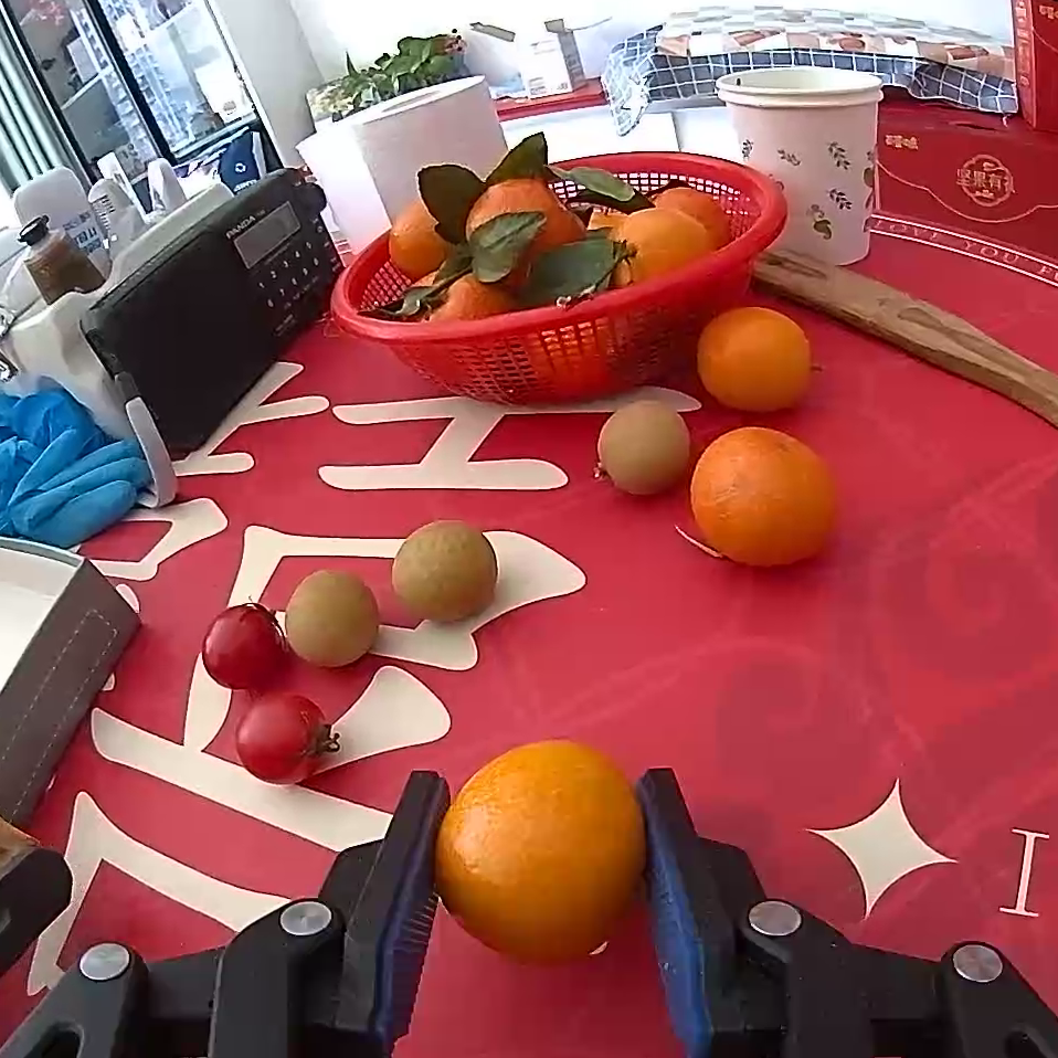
**Question:** A rope from the camera is just long enough to reach the orange located at (543, 837). Would it reach the small red fruit located at (286, 733) too?
**Answer:** no

**Question:** If the robot kept only the right half of the image, would the small red fruit located at (286, 733) still be visible?
**Answer:** no

**Question:** Suppose a coordinate system puts the paper cup at a higher x than the orange located at (543, 837). Toward which image side, left or right, does x increase?
**Answer:** right

**Question:** A robot computes the horizontal offset from the small red fruit located at (286, 733) to the paper cup in image pixels, with x increasing rightward. Is that offset positive or negative?
**Answer:** positive

